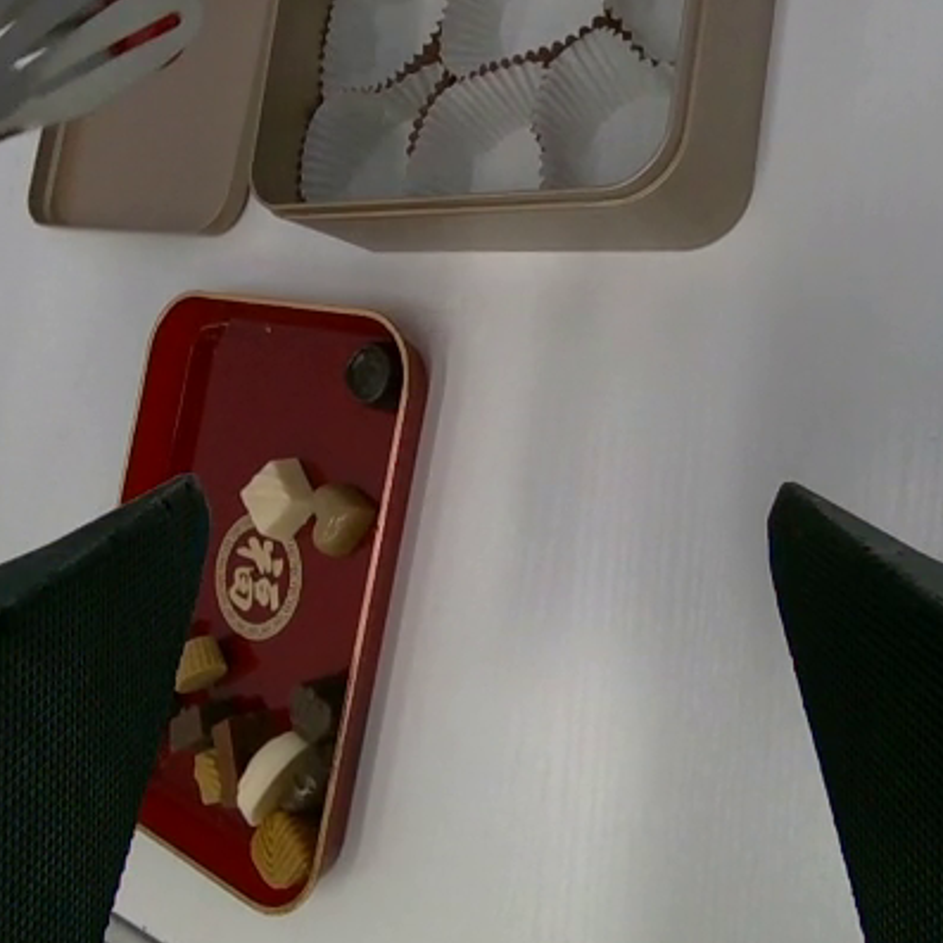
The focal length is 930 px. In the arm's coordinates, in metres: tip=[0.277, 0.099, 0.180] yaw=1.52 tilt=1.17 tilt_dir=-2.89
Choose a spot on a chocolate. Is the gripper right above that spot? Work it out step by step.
Chocolate: pixel (317, 704)
Spot straight below the gripper: (801, 543)
Error right in the image ≈ -0.188 m
Error up in the image ≈ -0.060 m
Image right, in the arm's axes = (cos(yaw), sin(yaw)) = (cos(1.52), sin(1.52)) = (0.051, 0.999)
Image up, in the arm's axes = (-sin(yaw), cos(yaw)) = (-0.999, 0.051)
Move = error right · image right + error up · image up = -0.188 · (0.051, 0.999) + (-0.060) · (-0.999, 0.051) = (0.050, -0.191) m
Goal = tip + move = (0.277, 0.099) + (0.050, -0.191) = (0.327, -0.092) m
Length of the move = √(0.050² + (-0.191)²) = 0.197 m
Lined up (within 0.02 m)? 0.197 ≥ 0.02, so no
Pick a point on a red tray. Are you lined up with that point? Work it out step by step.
Red tray: pixel (243, 390)
Spot straight below the gripper: (801, 543)
Error right in the image ≈ -0.253 m
Error up in the image ≈ 0.074 m
Image right, in the arm's axes = (cos(yaw), sin(yaw)) = (cos(1.52), sin(1.52)) = (0.051, 0.999)
Image up, in the arm's axes = (-sin(yaw), cos(yaw)) = (-0.999, 0.051)
Move = error right · image right + error up · image up = -0.253 · (0.051, 0.999) + 0.074 · (-0.999, 0.051) = (-0.087, -0.249) m
Goal = tip + move = (0.277, 0.099) + (-0.087, -0.249) = (0.190, -0.150) m
Length of the move = √((-0.087)² + (-0.249)²) = 0.264 m
Lined up (within 0.02 m)? 0.264 ≥ 0.02, so no
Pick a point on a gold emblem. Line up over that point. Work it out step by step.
Gold emblem: pixel (257, 573)
Spot straight below the gripper: (801, 543)
Error right in the image ≈ -0.239 m
Error up in the image ≈ -0.009 m
Image right, in the arm's axes = (cos(yaw), sin(yaw)) = (cos(1.52), sin(1.52)) = (0.051, 0.999)
Image up, in the arm's axes = (-sin(yaw), cos(yaw)) = (-0.999, 0.051)
Move = error right · image right + error up · image up = -0.239 · (0.051, 0.999) + (-0.009) · (-0.999, 0.051) = (-0.003, -0.239) m
Goal = tip + move = (0.277, 0.099) + (-0.003, -0.239) = (0.274, -0.140) m
Length of the move = √((-0.003)² + (-0.239)²) = 0.239 m
Lined up before moving (within 0.02 m)? 0.239 ≥ 0.02, so no
